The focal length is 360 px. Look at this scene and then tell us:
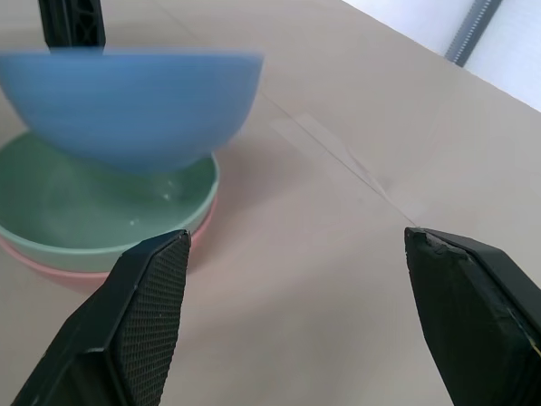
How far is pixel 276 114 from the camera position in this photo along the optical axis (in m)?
0.41

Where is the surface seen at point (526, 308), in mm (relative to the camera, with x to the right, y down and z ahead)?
(43, 18, 61)

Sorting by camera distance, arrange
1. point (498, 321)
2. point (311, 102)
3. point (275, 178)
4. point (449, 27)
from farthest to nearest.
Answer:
1. point (449, 27)
2. point (311, 102)
3. point (275, 178)
4. point (498, 321)

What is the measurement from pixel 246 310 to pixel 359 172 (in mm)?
200

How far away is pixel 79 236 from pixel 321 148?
0.25 m

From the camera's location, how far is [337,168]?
37.1cm

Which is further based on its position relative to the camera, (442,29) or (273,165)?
(442,29)

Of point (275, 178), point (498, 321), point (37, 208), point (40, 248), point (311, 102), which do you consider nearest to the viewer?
point (498, 321)

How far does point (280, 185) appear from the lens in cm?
33.5

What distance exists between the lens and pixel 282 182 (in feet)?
1.11

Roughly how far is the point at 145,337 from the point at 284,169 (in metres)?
0.29

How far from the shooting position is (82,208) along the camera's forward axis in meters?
0.25

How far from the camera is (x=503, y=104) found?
64.0 centimetres

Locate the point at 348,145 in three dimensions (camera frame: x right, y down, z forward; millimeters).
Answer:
(87, -65, 402)

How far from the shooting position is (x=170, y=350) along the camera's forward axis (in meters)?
0.08

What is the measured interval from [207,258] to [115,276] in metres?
0.20

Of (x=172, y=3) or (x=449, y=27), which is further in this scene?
(x=449, y=27)

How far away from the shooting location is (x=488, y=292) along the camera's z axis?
0.07 meters

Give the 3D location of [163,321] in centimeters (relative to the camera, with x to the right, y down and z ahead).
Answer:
(-2.3, 2.6, 7.7)

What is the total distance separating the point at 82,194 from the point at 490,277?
25.4 centimetres

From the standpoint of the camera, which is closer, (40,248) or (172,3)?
(40,248)

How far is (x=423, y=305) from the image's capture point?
0.09 meters
